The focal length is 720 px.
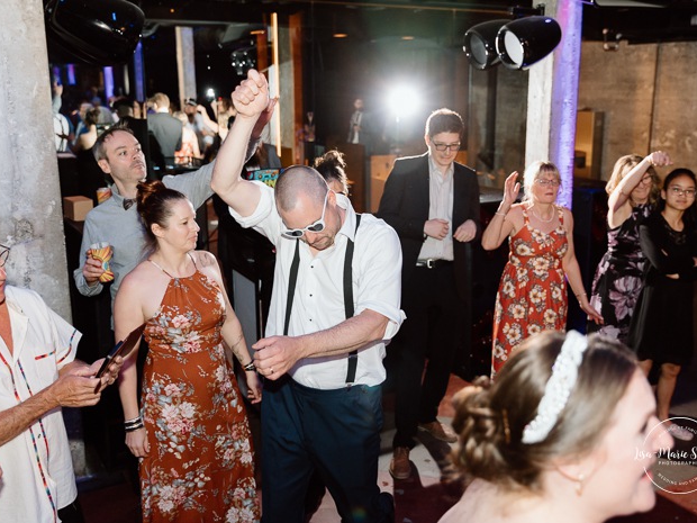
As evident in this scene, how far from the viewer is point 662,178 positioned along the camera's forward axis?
28.2ft

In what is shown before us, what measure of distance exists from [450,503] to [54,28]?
2.88 m

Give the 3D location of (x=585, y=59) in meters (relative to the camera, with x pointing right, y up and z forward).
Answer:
(3.15, 2.69, 9.49)

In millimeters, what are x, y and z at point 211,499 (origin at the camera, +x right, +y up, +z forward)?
(-546, -954, 2886)

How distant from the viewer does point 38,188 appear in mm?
3252

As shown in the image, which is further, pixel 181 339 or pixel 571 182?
pixel 571 182

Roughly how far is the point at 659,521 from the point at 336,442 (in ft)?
5.73

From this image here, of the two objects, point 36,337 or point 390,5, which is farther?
point 390,5

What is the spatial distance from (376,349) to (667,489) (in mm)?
1943

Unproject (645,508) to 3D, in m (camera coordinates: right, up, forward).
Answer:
(0.54, -0.45, 1.29)

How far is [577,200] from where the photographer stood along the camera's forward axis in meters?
5.13

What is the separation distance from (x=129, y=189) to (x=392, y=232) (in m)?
1.53

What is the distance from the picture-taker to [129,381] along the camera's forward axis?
279 cm

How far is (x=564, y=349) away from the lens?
128 centimetres

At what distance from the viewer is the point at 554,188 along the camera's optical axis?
12.6ft

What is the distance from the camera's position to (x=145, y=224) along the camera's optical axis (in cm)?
282

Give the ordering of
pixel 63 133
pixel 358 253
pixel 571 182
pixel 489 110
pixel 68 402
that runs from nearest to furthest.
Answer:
pixel 68 402
pixel 358 253
pixel 571 182
pixel 63 133
pixel 489 110

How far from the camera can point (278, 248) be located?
2606 millimetres

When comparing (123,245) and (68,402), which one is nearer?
(68,402)

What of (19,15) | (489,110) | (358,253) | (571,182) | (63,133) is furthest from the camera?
(489,110)

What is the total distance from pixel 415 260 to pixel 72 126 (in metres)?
9.77

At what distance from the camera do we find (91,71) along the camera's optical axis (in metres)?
16.6

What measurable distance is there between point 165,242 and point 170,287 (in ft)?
0.60
